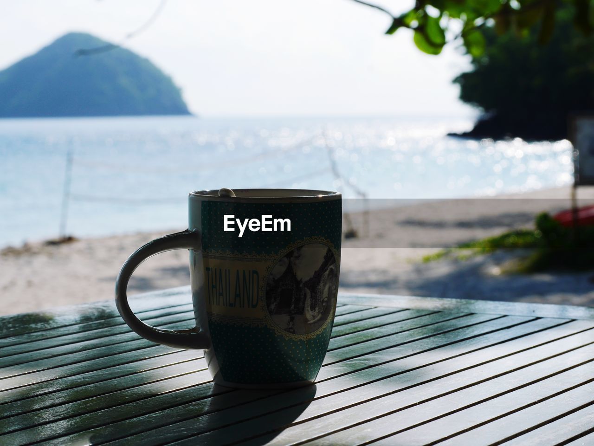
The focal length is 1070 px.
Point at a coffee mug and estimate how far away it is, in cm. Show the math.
Location: (254, 282)
Opposite edges: (226, 384), (281, 190)
Span in the image = √((281 - 226)² + (384 - 190)²) = 202 px
Real span ≈ 10.8 cm
Distance from the camera = focal length × real span / span in the image = 1070 × 10.8 / 202 = 57.2 cm
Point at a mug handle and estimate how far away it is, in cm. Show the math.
Location: (122, 297)
Opposite edges: (153, 240), (164, 344)
Span in the image = √((164 - 153)² + (344 - 240)²) = 105 px
Real span ≈ 5.7 cm
Distance from the camera = focal length × real span / span in the image = 1070 × 5.7 / 105 = 58.1 cm
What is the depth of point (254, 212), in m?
0.563
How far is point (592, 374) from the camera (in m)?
0.602
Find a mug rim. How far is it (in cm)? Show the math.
Location: (267, 195)
Opposite edges: (188, 195), (341, 195)
Span in the image = 341 - 188 = 153 px
Real span ≈ 8.7 cm
Distance from the camera = focal length × real span / span in the image = 1070 × 8.7 / 153 = 60.8 cm
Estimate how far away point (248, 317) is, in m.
0.568
